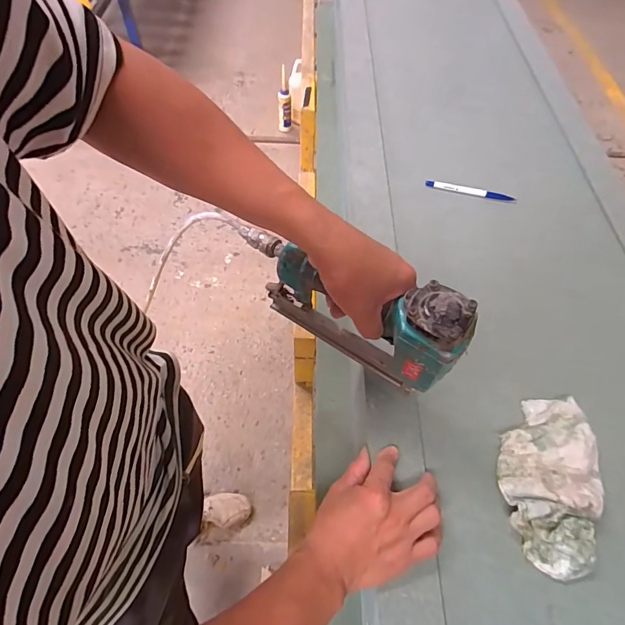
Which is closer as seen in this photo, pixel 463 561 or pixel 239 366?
pixel 463 561

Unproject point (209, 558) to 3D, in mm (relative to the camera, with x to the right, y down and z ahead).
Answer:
(-264, 633, 1057)

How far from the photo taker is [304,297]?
1.584 ft

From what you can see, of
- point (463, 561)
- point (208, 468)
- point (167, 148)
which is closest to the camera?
point (167, 148)

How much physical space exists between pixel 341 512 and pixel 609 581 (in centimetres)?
28.2

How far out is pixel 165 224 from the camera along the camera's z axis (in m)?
1.648

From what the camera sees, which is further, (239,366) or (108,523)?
(239,366)

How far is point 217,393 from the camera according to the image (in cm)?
129.4

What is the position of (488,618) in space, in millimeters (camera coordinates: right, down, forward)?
(162, 282, 378)

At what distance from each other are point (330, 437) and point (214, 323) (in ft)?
2.927

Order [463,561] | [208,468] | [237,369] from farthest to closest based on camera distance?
[237,369] > [208,468] > [463,561]

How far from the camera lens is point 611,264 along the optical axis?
639 millimetres

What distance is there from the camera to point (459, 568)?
1.314ft

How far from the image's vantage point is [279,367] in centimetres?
133.5

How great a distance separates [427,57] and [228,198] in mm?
1235

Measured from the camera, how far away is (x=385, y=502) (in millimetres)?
375

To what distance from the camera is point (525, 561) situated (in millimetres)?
405

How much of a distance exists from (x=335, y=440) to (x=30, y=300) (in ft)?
1.651

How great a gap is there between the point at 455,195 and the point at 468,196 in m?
0.021

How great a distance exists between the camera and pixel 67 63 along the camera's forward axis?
0.239m

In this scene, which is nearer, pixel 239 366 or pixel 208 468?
pixel 208 468

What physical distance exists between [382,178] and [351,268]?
40.5 cm

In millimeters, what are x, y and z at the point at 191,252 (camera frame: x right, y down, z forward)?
(-464, -230, 1579)
